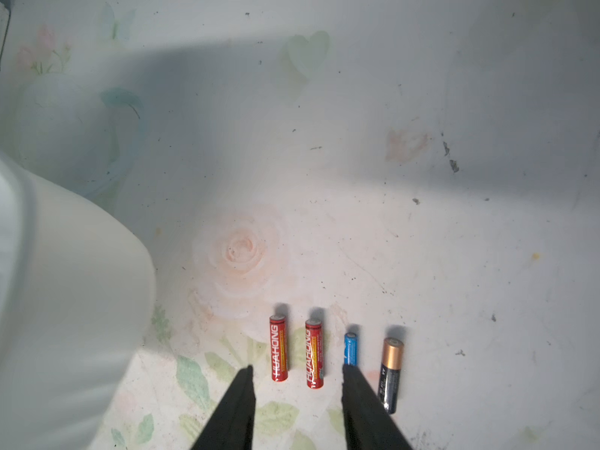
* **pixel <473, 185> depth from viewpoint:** 182 mm
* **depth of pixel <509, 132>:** 177 mm
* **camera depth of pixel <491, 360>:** 183 mm
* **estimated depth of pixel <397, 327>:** 195 mm
